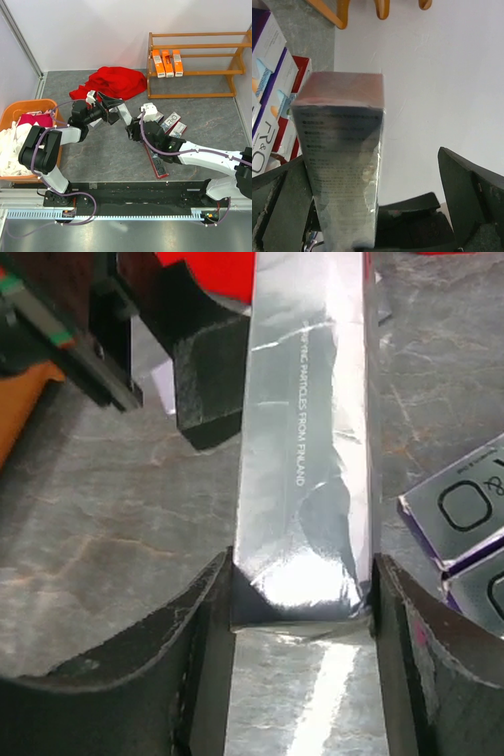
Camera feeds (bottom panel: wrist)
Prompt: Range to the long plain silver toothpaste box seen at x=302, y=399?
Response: about 146 mm

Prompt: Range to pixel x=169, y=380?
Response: about 374 mm

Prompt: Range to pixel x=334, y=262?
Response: about 160 mm

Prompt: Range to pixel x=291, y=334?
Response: about 155 mm

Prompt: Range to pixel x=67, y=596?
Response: about 397 mm

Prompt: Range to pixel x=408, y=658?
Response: about 76 mm

